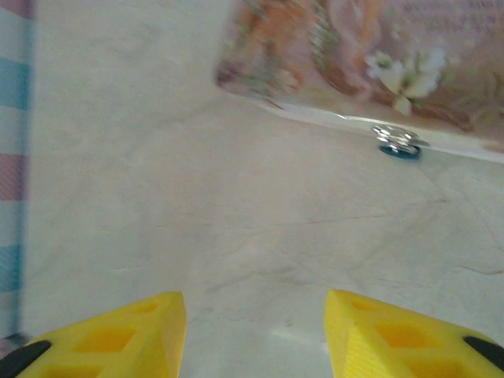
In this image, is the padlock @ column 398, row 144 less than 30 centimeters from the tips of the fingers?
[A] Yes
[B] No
A
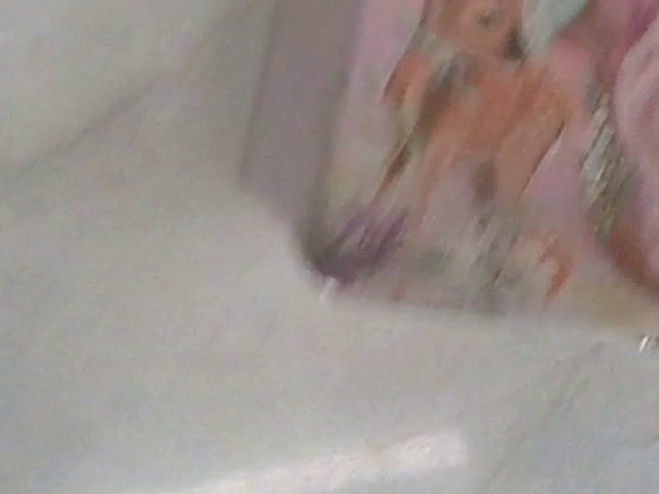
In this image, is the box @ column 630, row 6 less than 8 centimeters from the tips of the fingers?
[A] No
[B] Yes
A
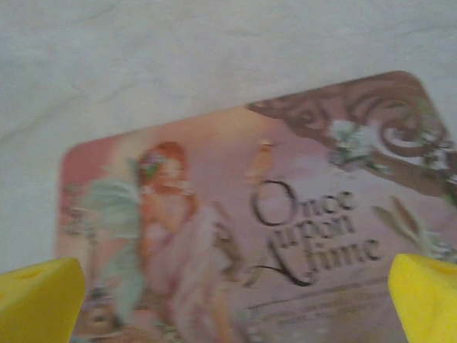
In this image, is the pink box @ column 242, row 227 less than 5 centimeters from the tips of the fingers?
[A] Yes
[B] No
B
